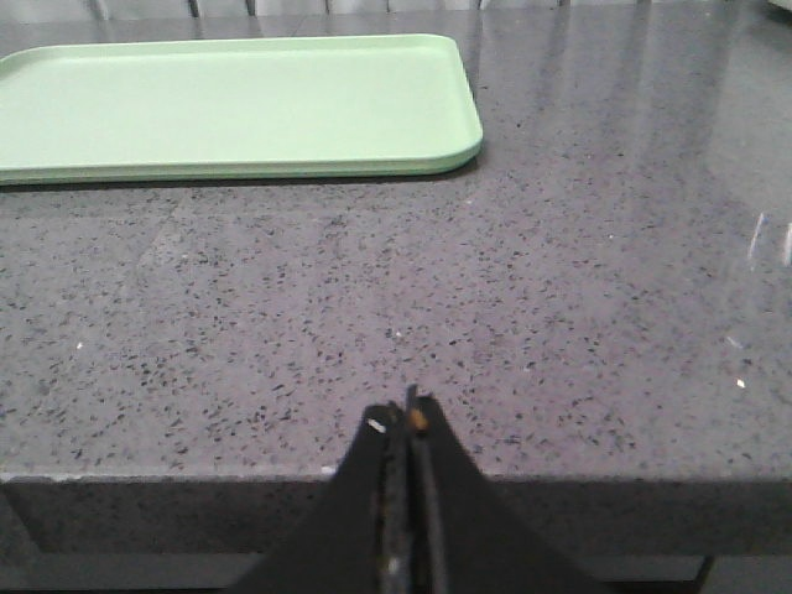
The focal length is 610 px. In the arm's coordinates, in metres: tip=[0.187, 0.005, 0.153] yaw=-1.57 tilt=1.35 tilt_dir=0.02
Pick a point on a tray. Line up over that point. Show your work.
Tray: pixel (236, 104)
Where the gripper would land: (421, 590)
Offset right in the image: about -0.115 m
Offset up in the image: about 0.343 m
Image right, in the arm's axes = (cos(yaw), sin(yaw)) = (cos(-1.57), sin(-1.57)) = (0.001, -1.000)
Image up, in the arm's axes = (-sin(yaw), cos(yaw)) = (1.000, 0.001)
Move = offset right * image right + offset up * image up = -0.115 * (0.001, -1.000) + 0.343 * (1.000, 0.001) = (0.343, 0.115) m
Goal = tip + move = (0.187, 0.005) + (0.343, 0.115) = (0.530, 0.120) m
Distance to move = sqrt(0.343^2 + 0.115^2) = 0.362 m
Lined up before moving (within 0.02 m)? 0.362 >= 0.02, so no
